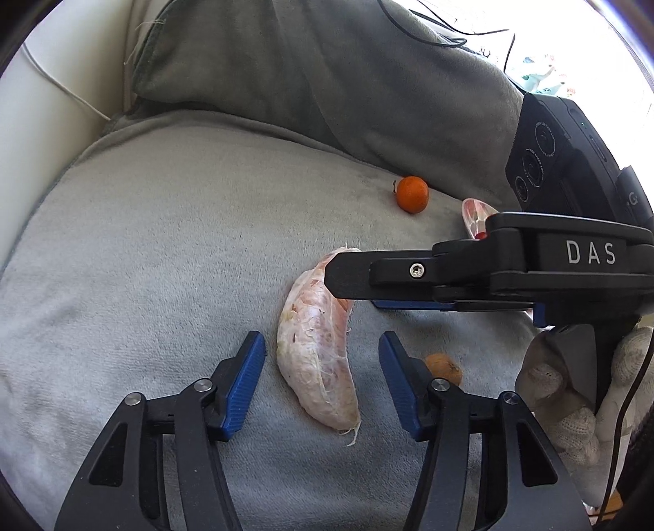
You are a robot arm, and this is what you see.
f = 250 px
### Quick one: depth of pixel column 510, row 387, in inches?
About 5.8 in from the camera.

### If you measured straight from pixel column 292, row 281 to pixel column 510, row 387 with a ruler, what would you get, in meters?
Close to 0.193 m.

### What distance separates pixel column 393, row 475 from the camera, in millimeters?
Estimated at 92 mm.

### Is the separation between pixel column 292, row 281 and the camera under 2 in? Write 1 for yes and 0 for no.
0

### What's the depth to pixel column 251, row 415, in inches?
Pixel column 251, row 415 sits about 3.7 in away.

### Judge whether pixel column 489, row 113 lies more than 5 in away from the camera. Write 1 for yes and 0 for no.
1

